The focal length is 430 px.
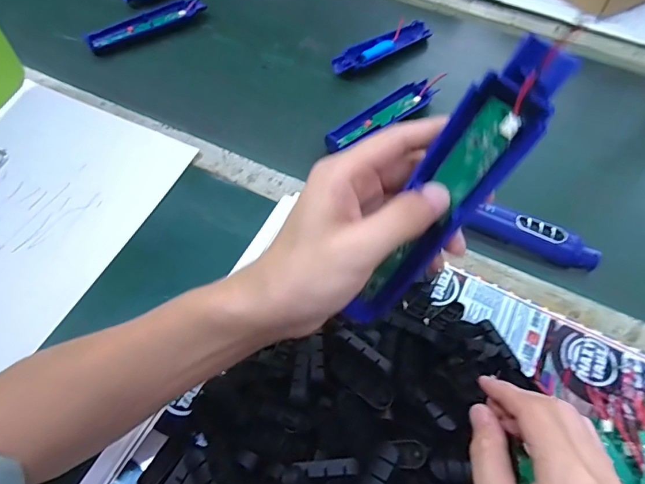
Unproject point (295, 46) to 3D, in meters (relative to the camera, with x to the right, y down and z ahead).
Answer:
(-0.039, -0.281, 0.606)

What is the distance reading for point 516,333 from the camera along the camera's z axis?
40.0 centimetres

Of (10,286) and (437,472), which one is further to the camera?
(10,286)

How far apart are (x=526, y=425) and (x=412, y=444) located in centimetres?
8.7

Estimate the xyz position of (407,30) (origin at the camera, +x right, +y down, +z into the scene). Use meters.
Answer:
(0.123, -0.309, 0.619)

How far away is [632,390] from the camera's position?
14.76 inches

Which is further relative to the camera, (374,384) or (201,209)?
(201,209)

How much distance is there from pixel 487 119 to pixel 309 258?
112 mm

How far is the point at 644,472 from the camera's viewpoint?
0.314 m

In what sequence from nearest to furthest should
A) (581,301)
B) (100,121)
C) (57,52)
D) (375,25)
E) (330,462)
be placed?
(330,462)
(581,301)
(100,121)
(57,52)
(375,25)

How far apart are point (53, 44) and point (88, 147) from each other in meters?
0.201

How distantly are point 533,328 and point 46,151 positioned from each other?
0.536m

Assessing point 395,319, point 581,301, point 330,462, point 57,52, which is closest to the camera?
point 330,462

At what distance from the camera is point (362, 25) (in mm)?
639

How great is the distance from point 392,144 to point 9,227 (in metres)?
0.410

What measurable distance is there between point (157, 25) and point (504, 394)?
0.619m

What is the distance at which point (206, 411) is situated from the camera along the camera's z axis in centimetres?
33.7

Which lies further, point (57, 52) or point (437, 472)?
point (57, 52)

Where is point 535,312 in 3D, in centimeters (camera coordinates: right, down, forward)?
(19.7, 6.5, 41.0)

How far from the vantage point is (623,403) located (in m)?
0.370

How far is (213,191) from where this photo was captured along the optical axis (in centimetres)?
46.4

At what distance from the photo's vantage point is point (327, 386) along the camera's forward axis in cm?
30.8

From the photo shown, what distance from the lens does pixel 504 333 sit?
400 mm
